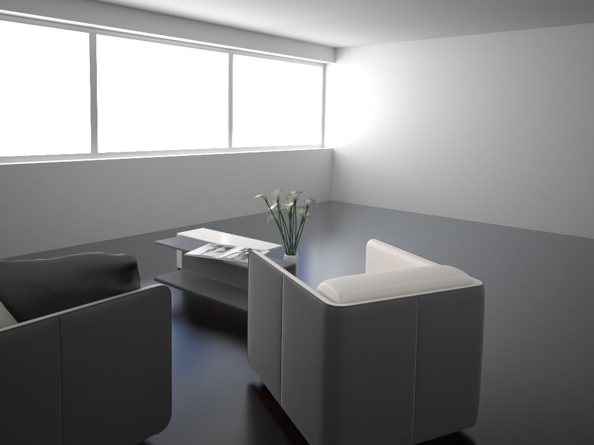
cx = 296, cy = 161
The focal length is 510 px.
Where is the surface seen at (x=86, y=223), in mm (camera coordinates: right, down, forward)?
(-2185, 652, 5308)

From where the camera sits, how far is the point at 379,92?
307 inches

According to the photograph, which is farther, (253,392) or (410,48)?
(410,48)

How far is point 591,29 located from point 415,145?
2.63 m

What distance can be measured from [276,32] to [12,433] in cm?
591

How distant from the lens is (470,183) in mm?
6923

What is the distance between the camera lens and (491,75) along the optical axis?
666 centimetres

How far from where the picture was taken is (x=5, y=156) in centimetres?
489

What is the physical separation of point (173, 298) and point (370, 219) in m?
3.67

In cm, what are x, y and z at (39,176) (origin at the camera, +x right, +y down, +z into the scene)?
(-248, 15, 492)

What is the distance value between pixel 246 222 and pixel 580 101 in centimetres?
429

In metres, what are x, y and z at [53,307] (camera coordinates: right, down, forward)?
(-0.90, 0.54, 1.89)

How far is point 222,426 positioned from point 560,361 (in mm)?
1911

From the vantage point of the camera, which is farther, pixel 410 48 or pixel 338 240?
pixel 410 48

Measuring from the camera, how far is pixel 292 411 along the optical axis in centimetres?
215

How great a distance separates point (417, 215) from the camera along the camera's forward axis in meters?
7.24

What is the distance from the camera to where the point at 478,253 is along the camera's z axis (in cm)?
521

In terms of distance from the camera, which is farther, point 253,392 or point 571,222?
point 571,222

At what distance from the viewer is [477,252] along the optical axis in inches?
206

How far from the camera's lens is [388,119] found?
7.70 m

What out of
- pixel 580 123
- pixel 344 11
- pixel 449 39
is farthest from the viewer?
pixel 449 39

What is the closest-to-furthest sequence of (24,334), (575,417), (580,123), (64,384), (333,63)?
(24,334)
(64,384)
(575,417)
(580,123)
(333,63)

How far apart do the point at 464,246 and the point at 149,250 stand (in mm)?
3305
